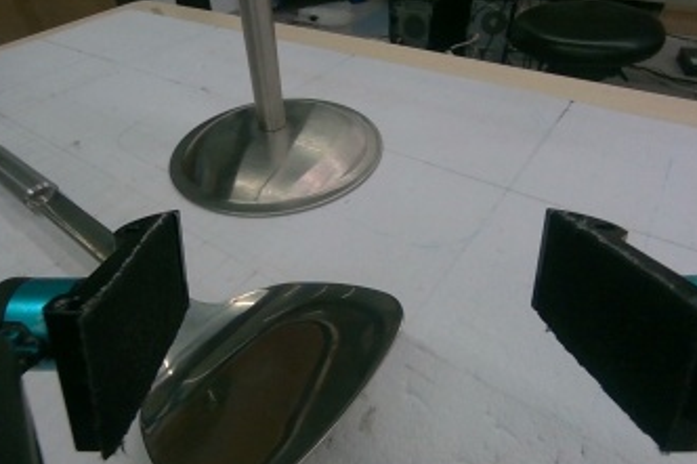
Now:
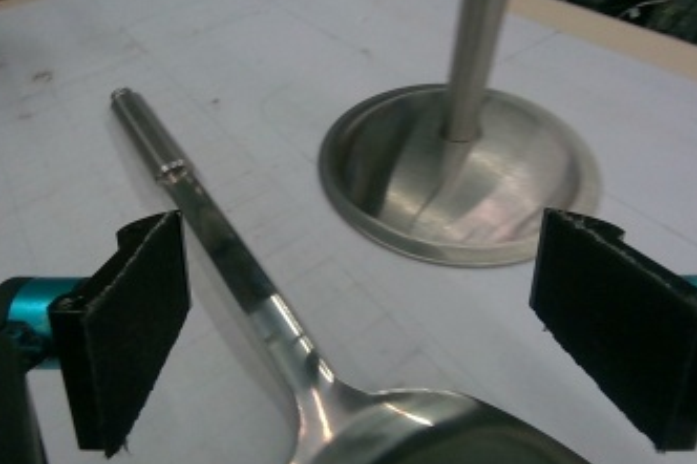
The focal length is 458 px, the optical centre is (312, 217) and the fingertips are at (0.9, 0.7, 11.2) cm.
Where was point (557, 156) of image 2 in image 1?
[355, 132]
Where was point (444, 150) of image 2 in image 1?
[267, 139]
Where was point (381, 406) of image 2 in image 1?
[230, 308]
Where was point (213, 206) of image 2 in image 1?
[80, 210]
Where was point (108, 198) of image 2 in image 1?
out of view
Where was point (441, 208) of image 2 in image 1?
[273, 180]
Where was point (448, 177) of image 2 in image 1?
[276, 159]
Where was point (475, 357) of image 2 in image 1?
[297, 266]
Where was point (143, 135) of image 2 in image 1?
[10, 174]
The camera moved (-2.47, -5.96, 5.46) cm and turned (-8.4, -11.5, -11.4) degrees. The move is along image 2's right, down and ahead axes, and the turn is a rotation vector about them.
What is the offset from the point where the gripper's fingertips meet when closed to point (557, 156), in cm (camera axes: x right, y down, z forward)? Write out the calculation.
Match in image 1: (355, 132)
Lens distortion: small
Corrected for the turn = (355, 132) rotated by (8.4, 11.5, 11.4) degrees = (479, 76)
Shift in y = 76 − 156 = -80 px
Pixels from centre = 76 − 217 = -141 px
Depth = (focal length × move down − pixels from centre × move ahead) / shift = (458 × (-5.96) − (-141) × 5.46) / (-80) = (-2729.68 − (-769.86)) / (-80) = -1959.82 / (-80) = 24.5 cm
Right of the camera = (x − centre x) × depth / focal length = (557 − 312) × 24.5 / 458 = 13.1 cm
Down from the camera = (y − centre y) × depth / focal length = (156 − 217) × 24.5 / 458 = -3.3 cm
Offset = (right, down, depth) − fingertips = (13.1, -3.3, 24.5) − (0.9, 0.7, 11.2) = (12.2, -4.0, 13.3) cm
Would the fingertips close on that exact spot? no
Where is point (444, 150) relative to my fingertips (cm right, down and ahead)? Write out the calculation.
Match in image 1: (267, 139)
Lens distortion: small
Corrected for the turn = (267, 139) rotated by (8.4, 11.5, 11.4) degrees = (383, 69)
Shift in y = 69 − 150 = -81 px
Pixels from centre = 69 − 217 = -148 px
Depth = (focal length × move down − pixels from centre × move ahead) / shift = (458 × (-5.96) − (-148) × 5.46) / (-81) = (-2729.68 − (-808.08)) / (-81) = -1921.6 / (-81) = 23.7 cm
Right of the camera = (x − centre x) × depth / focal length = (444 − 312) × 23.7 / 458 = 6.8 cm
Down from the camera = (y − centre y) × depth / focal length = (150 − 217) × 23.7 / 458 = -3.5 cm
Offset = (right, down, depth) − fingertips = (6.8, -3.5, 23.7) − (0.9, 0.7, 11.2) = (5.9, -4.2, 12.5) cm
Would the fingertips close on that exact spot? no
